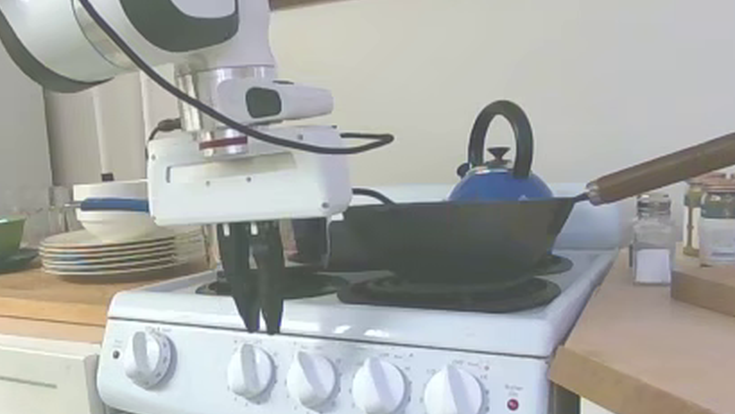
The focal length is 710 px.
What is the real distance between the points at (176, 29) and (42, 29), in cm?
10.7
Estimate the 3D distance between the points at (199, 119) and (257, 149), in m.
0.052
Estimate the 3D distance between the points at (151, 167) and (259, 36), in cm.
15.9
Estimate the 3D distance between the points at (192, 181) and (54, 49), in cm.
15.6
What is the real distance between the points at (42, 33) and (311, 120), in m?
0.207
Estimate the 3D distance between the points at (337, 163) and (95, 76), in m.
0.197
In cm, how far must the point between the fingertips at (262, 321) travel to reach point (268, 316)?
1.6
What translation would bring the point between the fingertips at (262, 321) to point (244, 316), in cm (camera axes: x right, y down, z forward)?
-1.5, -0.5, -0.5
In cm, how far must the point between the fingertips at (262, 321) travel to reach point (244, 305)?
2.2
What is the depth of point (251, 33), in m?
0.570
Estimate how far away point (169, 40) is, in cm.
49.2
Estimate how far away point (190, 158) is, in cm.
61.7
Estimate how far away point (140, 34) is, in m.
0.483
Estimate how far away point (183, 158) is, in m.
0.622
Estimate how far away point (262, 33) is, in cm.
58.1
